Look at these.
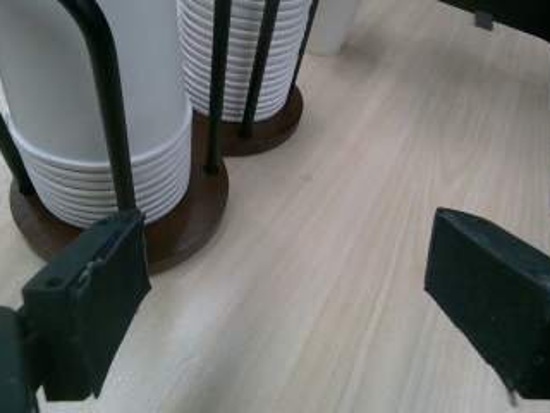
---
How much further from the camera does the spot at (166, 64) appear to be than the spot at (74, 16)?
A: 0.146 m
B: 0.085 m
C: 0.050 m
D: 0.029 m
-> C
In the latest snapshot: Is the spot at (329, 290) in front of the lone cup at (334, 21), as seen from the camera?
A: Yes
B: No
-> A
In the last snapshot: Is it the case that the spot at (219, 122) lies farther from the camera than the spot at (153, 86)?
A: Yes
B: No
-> A
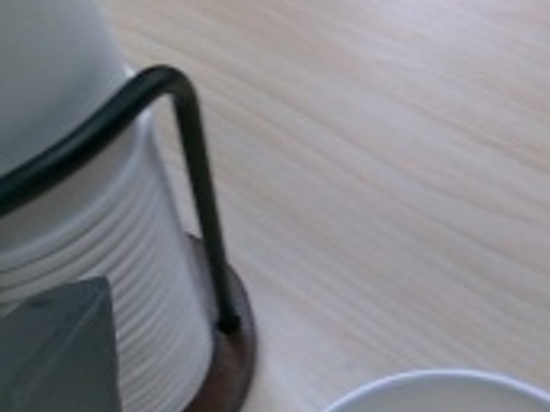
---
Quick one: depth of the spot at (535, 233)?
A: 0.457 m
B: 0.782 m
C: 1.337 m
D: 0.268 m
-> D
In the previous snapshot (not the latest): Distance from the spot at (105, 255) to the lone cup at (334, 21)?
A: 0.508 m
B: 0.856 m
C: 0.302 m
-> C
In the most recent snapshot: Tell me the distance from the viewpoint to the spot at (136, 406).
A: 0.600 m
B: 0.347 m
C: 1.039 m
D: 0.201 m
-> D
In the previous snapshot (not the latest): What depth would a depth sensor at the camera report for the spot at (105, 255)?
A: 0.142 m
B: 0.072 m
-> B
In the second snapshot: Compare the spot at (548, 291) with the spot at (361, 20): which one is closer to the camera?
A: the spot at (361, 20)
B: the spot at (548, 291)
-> B
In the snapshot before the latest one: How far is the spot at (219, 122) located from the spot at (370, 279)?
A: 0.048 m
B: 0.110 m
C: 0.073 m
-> B
